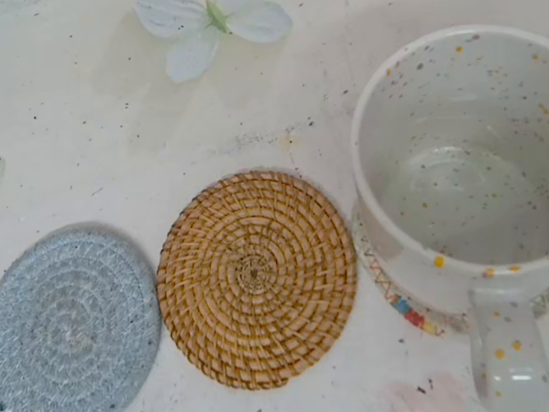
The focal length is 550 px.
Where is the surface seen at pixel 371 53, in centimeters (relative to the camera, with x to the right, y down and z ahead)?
(5.7, -8.7, 33.0)

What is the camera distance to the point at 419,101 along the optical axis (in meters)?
0.244

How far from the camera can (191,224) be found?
31.3 centimetres

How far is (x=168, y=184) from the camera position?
32.8cm

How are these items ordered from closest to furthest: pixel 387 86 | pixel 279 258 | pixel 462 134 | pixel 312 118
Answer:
pixel 387 86, pixel 462 134, pixel 279 258, pixel 312 118

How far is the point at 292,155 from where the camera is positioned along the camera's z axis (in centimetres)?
31.8

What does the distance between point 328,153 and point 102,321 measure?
0.151 meters

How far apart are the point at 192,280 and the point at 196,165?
0.065 metres

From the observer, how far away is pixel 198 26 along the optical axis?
1.183 ft

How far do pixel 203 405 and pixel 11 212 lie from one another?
0.168m

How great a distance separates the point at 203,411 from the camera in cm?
28.4

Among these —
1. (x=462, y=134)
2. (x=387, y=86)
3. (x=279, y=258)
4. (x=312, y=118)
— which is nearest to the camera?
(x=387, y=86)

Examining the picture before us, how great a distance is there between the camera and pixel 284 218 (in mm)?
304

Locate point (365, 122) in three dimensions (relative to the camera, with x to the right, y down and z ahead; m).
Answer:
(0.034, -0.031, 0.213)

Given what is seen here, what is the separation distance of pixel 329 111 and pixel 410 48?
0.367ft

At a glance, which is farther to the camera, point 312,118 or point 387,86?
point 312,118

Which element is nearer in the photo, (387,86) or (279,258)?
(387,86)

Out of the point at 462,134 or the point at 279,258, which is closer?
the point at 462,134

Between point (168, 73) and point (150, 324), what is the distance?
0.150 metres

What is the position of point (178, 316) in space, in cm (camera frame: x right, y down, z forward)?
(-5.2, 5.3, 29.8)

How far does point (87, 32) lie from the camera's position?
14.98 inches

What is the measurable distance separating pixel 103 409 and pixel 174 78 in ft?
0.609

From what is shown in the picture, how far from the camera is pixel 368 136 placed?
8.75 inches
